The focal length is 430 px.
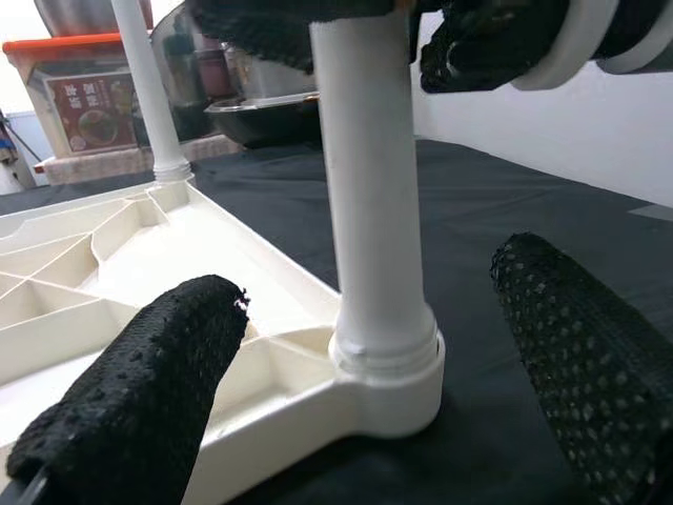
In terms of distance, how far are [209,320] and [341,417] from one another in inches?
4.33

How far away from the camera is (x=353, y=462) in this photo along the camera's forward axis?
170mm

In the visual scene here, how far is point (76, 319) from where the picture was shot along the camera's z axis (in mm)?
235

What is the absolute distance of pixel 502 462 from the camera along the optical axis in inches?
6.46

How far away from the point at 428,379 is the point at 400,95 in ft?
0.35

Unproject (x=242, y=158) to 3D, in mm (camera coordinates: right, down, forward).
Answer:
(-175, -157, 759)

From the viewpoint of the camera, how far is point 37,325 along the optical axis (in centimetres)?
22.9

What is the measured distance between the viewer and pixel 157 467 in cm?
6.2

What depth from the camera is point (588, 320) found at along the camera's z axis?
0.07 metres

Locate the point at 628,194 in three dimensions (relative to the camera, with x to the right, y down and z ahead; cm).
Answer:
(29.4, -5.4, 43.8)

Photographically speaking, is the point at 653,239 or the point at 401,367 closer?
the point at 401,367

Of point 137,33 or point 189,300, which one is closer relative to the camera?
point 189,300

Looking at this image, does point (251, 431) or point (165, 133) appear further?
point (165, 133)

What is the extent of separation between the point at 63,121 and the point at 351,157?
1.15m

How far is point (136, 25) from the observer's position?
0.50m

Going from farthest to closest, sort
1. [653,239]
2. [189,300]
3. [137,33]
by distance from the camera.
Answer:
[137,33]
[653,239]
[189,300]

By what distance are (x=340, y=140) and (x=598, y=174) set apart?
1.424 ft

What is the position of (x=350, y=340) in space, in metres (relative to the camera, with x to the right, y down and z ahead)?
(0.004, 0.036, 0.167)

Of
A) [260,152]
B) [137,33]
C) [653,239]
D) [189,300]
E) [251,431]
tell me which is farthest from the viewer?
[260,152]

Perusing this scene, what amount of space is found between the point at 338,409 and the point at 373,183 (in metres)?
0.09

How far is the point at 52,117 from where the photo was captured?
1.02 meters

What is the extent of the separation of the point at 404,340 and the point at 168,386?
4.34 inches

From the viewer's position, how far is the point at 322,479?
16.5cm
